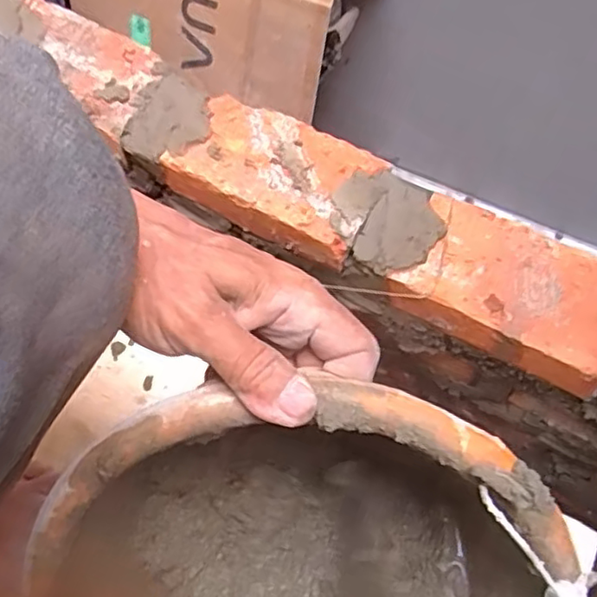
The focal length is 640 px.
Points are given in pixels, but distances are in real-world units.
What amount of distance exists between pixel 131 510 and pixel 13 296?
0.243 metres

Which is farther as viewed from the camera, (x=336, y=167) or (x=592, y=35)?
(x=592, y=35)

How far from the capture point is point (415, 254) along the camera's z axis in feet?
1.730

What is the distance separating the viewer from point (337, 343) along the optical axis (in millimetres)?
262

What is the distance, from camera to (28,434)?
0.698 feet

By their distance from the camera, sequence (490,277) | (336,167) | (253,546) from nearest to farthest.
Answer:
1. (253,546)
2. (490,277)
3. (336,167)

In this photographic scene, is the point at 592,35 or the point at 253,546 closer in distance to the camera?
the point at 253,546

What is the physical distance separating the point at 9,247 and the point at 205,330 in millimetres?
100

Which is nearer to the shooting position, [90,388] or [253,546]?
[253,546]

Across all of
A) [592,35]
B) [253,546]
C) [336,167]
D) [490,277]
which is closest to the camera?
[253,546]

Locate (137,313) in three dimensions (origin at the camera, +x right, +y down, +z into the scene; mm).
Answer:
(-61, 6, 246)

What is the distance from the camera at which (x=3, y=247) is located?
0.149 metres

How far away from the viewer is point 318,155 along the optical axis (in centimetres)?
57.4

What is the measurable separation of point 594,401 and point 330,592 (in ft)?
0.883

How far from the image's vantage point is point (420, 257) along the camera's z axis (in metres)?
0.526

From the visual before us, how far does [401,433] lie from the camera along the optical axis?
259mm

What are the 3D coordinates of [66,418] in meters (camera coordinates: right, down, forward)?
(-0.187, 0.098, 0.516)

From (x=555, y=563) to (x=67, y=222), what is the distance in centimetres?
24.6

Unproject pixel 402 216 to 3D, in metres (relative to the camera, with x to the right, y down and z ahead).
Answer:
(0.088, -0.067, 0.542)

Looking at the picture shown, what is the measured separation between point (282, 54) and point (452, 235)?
1.094m

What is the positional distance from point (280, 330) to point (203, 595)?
203 mm

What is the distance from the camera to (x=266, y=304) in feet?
0.845

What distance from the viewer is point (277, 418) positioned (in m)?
0.249
